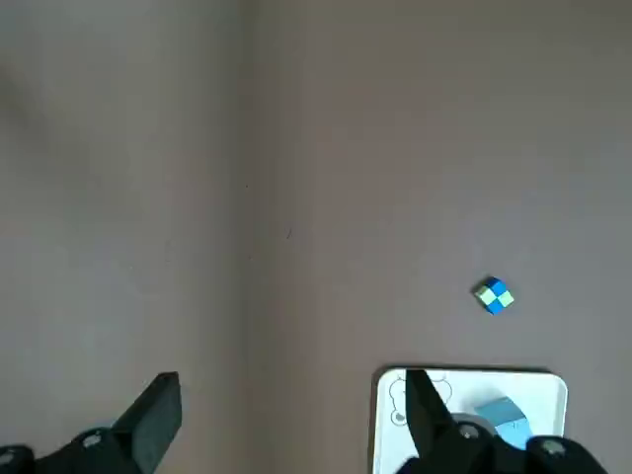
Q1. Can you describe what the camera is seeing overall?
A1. The view looks down on a mostly bare, brownish-grey surface. Near the lower right is a white tray with a line drawing on it and a light blue object inside, and a small checkered cube sits outside it. Black gripper fingers reach in from the bottom of the picture.

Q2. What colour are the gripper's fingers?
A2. The gripper's fingers are black.

Q3. Please tell me the depth of the spot at pixel (x=51, y=16) as seen from the camera.
A3. 57.4cm

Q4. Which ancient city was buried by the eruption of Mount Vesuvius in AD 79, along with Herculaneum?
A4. Pompeii was buried in that eruption.

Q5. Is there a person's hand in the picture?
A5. No, there's no hand in view.

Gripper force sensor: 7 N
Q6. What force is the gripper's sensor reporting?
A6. 7 N

